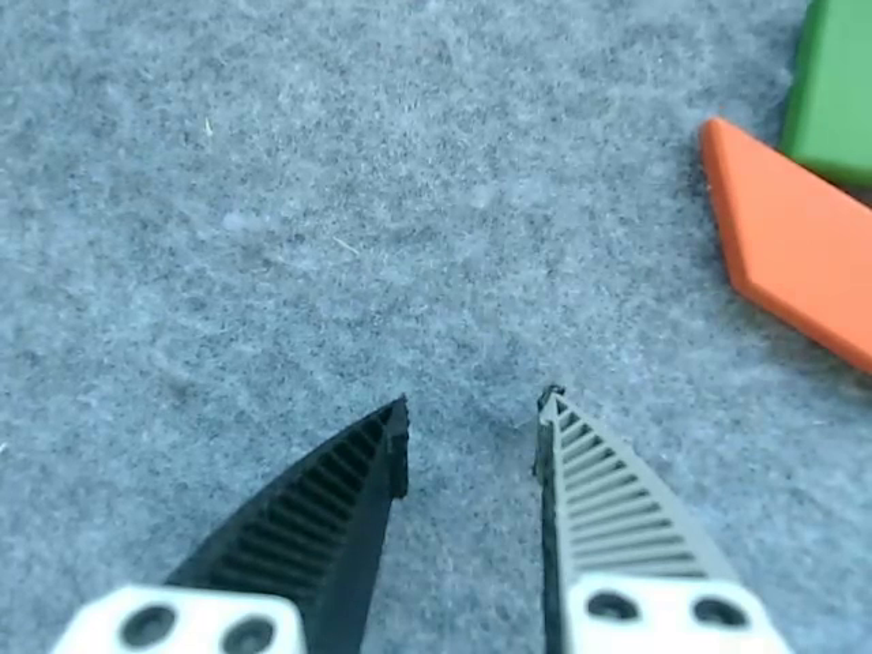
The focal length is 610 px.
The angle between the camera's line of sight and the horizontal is 85 deg.
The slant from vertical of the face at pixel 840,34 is 87 deg.
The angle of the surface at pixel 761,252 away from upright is 87 deg.
